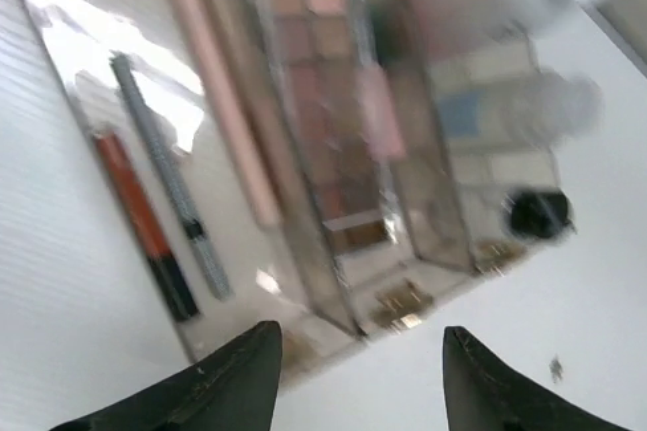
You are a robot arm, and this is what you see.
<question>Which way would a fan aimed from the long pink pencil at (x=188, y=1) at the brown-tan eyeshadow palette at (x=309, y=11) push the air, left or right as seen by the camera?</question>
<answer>Right</answer>
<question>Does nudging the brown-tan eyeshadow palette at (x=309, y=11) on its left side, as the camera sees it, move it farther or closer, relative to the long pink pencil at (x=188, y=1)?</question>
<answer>Farther</answer>
